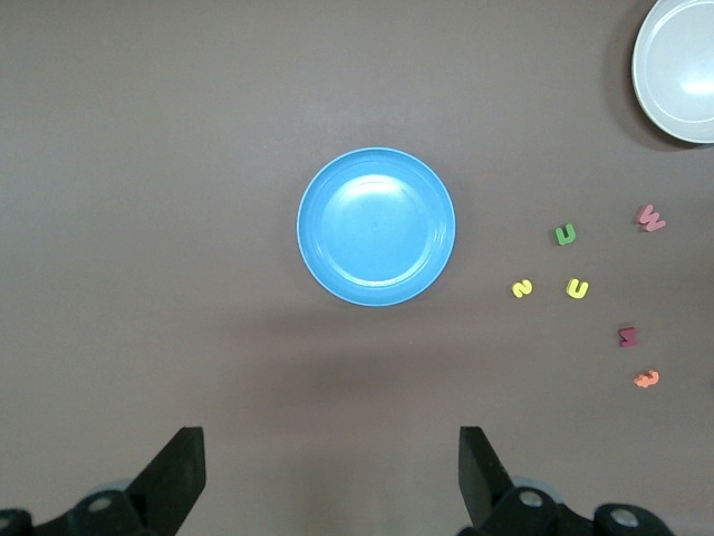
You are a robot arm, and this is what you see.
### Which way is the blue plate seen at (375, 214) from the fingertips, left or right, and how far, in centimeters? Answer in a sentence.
Lining my fingers up with the blue plate seen at (375, 214) takes a sideways move of 2.9 centimeters to the right.

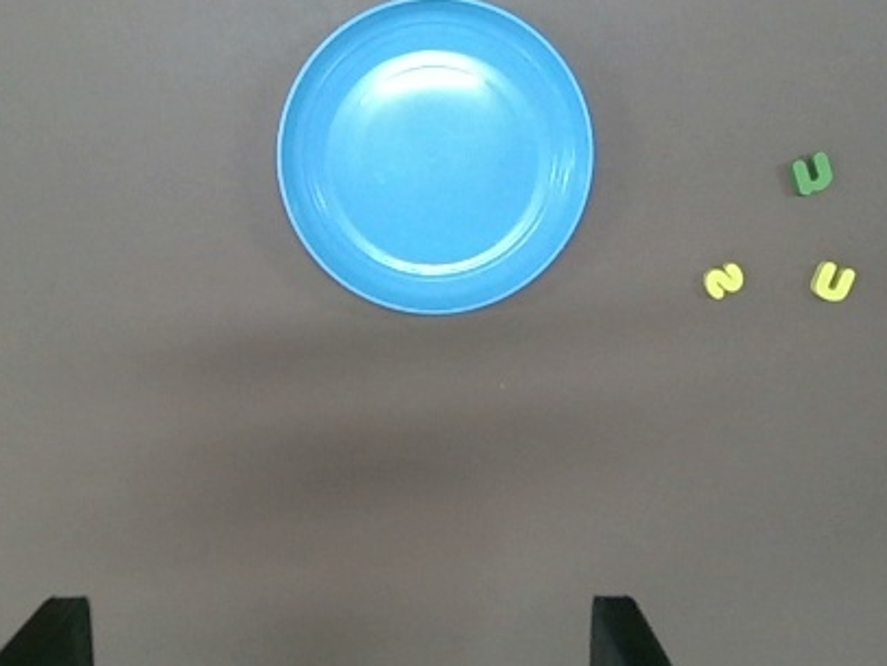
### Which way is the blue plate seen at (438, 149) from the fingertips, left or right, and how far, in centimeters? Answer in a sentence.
Lining my fingers up with the blue plate seen at (438, 149) takes a sideways move of 3.5 centimeters to the right.

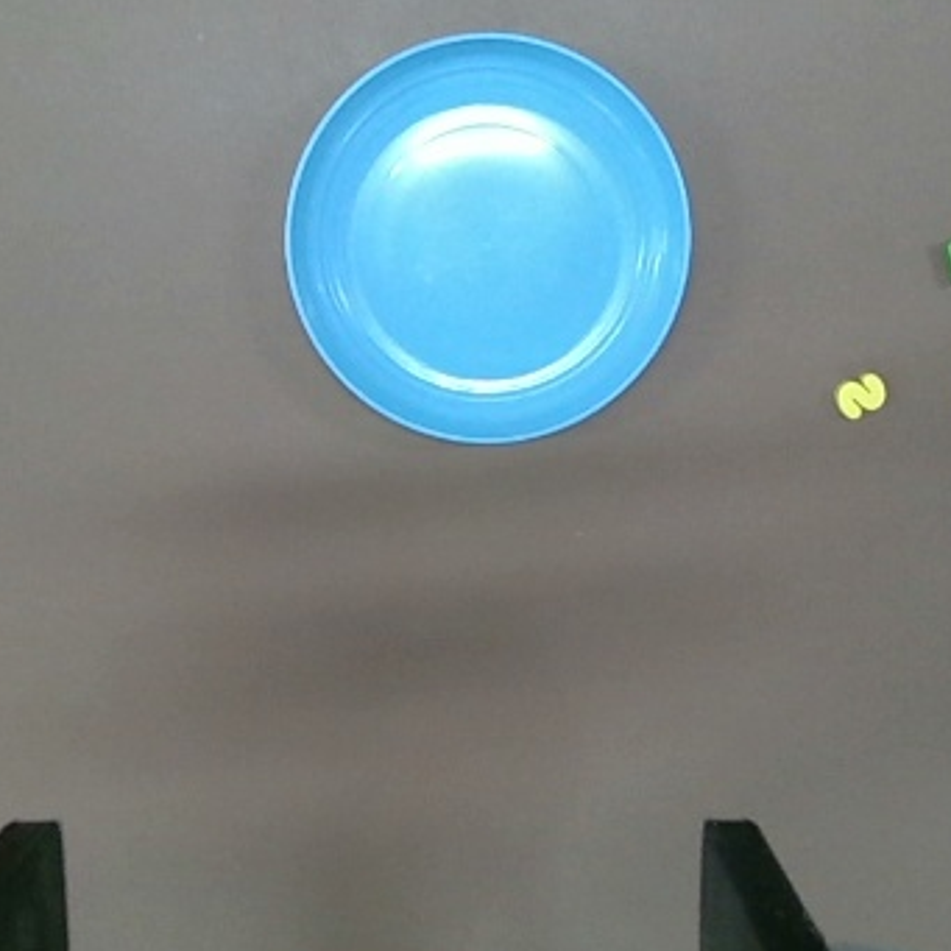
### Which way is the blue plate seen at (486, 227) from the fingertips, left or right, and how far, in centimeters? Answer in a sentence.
Lining my fingers up with the blue plate seen at (486, 227) takes a sideways move of 2.6 centimeters to the right.

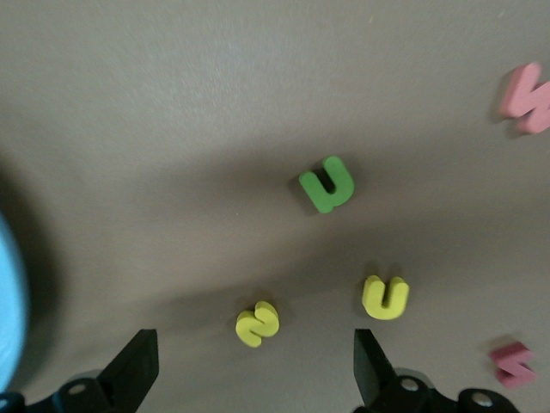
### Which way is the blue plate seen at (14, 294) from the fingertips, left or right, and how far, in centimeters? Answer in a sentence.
Lining my fingers up with the blue plate seen at (14, 294) takes a sideways move of 11.1 centimeters to the left.

